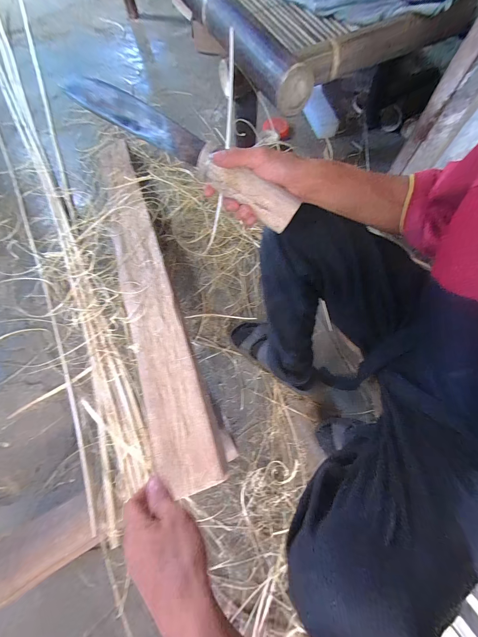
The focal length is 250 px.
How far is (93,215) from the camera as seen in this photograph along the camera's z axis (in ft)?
2.648

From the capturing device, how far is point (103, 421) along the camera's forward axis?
0.507 m

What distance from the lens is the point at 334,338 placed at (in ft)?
2.119

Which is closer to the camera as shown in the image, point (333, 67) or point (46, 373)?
point (333, 67)

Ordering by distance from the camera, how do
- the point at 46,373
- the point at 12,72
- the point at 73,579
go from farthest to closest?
the point at 12,72
the point at 46,373
the point at 73,579

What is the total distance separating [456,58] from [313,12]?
1.073 feet

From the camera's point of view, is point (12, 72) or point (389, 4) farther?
point (12, 72)

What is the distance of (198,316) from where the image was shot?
679 millimetres

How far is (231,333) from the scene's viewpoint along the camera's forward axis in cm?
66.5

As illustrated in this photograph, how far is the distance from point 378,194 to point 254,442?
53.0 centimetres

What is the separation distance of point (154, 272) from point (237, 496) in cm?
54.9

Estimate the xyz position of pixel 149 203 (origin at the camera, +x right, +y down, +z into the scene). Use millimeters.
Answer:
(-267, -345, 737)

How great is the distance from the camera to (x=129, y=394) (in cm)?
54.1

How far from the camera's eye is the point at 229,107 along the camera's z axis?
0.661 metres

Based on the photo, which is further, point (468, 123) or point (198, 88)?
point (198, 88)

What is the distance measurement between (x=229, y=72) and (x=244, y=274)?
0.475 meters

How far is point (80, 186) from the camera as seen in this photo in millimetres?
868

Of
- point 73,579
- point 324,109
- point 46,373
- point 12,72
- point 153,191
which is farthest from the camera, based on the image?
point 12,72

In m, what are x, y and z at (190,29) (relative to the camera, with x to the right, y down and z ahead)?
(-0.210, -1.244, 1.061)

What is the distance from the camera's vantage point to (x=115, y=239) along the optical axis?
2.257 ft

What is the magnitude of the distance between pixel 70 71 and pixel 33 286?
0.976 meters

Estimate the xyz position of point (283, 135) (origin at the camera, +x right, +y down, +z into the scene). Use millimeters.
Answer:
(161, -667, 900)

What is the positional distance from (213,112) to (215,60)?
29.0 centimetres
